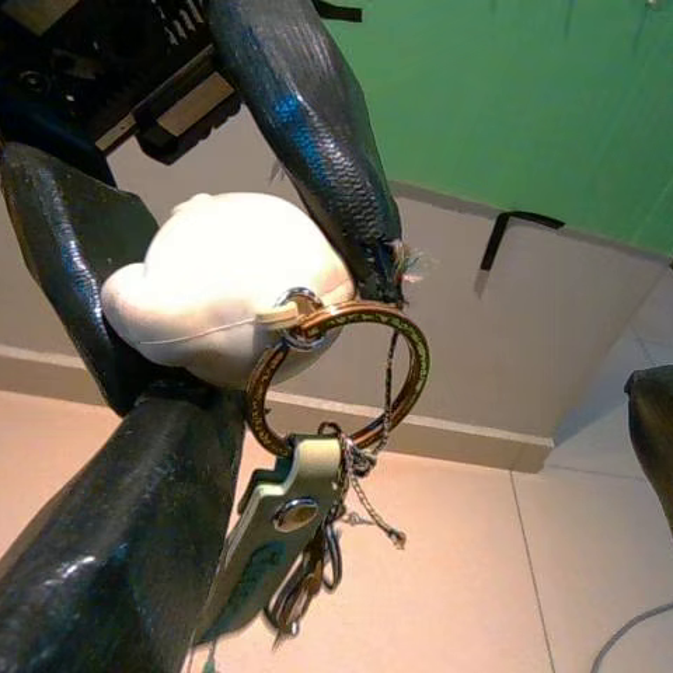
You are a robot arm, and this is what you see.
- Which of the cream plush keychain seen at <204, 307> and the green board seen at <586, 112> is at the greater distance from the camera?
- the green board
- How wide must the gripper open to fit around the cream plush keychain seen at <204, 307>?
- 3.2 centimetres
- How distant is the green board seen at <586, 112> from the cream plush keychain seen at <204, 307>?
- 76.1 centimetres
